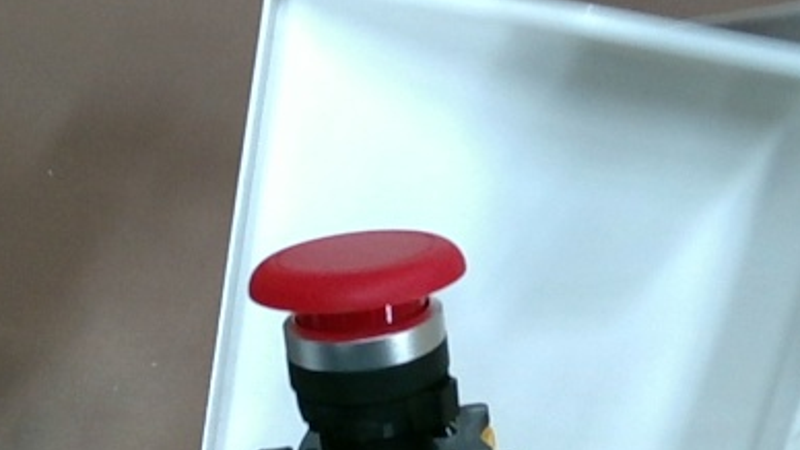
- how far away is the small plastic red button at (353, 285) from the camera in this shot
(in mm) Reply in plain English.
- Maybe 135 mm.
- What's your best estimate of how long the small plastic red button at (353, 285) is? (in mm) Reply in plain English.
- It comes to about 38 mm.
